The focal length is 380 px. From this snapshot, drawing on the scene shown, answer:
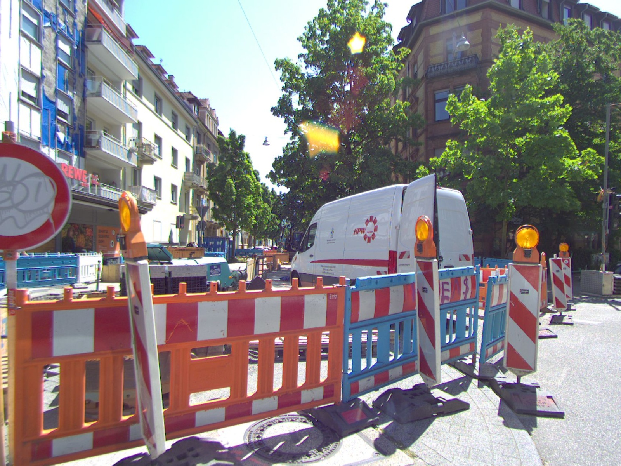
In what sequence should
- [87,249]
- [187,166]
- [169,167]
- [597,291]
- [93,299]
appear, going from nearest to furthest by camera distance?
[87,249] < [93,299] < [597,291] < [169,167] < [187,166]

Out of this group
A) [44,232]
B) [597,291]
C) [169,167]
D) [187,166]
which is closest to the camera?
[44,232]

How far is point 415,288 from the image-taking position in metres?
3.96

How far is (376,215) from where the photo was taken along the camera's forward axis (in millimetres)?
7698

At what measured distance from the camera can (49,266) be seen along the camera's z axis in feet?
7.59

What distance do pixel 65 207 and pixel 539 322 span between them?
9058 mm

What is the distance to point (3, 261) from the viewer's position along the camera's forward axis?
225 centimetres

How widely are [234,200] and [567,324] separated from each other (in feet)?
104

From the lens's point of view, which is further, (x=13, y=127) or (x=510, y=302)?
(x=13, y=127)

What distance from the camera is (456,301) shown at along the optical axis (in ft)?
14.0

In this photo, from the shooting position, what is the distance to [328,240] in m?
9.41

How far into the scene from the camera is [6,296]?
33.8 feet

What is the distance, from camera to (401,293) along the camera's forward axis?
12.3 ft

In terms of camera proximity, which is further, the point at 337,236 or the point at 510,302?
the point at 337,236

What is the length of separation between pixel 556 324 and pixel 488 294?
452 cm

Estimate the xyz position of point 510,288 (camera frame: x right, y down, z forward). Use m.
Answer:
(2.13, 0.57, 4.11)

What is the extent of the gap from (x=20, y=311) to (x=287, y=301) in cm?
627

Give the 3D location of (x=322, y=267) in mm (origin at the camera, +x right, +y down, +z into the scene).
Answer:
(290, 831, 9591)

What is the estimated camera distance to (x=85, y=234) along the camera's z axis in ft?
7.31

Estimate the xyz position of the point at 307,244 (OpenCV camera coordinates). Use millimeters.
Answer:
(-75, 329, 10904)

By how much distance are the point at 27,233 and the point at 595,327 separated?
8.69 meters

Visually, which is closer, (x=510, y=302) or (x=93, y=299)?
(x=510, y=302)

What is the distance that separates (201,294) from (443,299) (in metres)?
3.08
